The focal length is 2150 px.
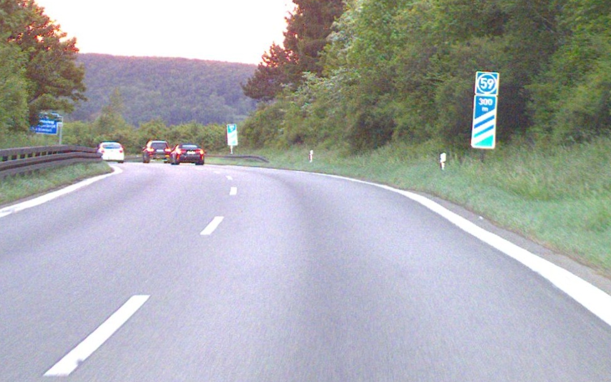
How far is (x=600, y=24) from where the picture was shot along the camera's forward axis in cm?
5736

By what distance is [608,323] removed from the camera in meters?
16.4

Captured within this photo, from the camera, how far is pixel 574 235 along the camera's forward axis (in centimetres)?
2640

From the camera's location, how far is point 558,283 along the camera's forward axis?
20.1m

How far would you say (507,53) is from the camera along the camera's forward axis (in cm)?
7103

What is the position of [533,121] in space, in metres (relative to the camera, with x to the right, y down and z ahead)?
(7.69, -2.32, 72.29)

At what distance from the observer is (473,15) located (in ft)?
253

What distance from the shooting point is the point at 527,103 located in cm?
7275

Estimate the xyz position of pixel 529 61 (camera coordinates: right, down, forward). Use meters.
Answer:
(7.14, -4.10, 68.47)

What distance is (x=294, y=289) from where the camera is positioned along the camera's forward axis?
19854mm

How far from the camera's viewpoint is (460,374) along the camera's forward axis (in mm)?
13393
